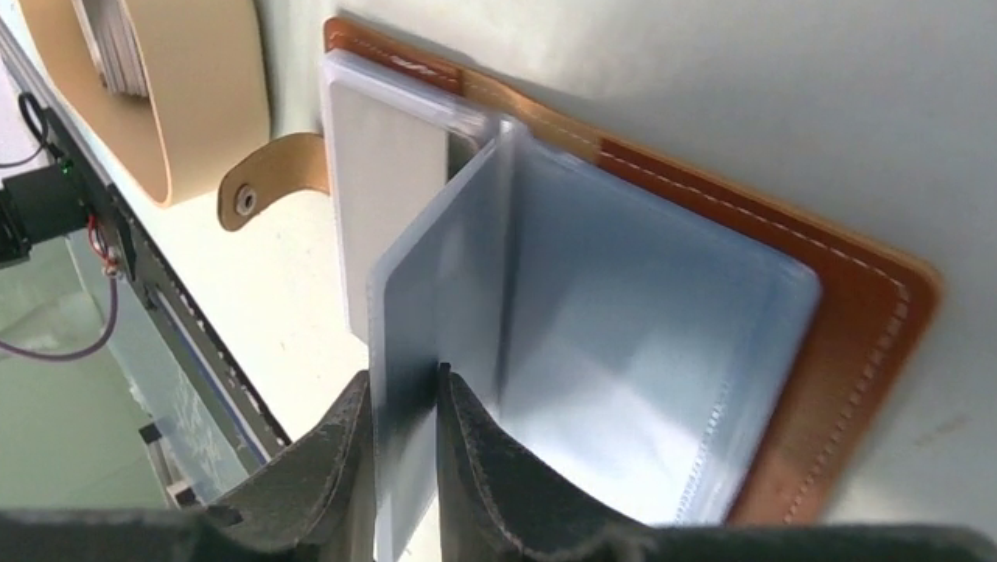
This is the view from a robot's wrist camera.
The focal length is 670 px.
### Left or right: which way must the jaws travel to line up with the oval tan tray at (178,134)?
Left.

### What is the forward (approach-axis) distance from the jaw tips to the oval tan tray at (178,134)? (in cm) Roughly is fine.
10 cm.

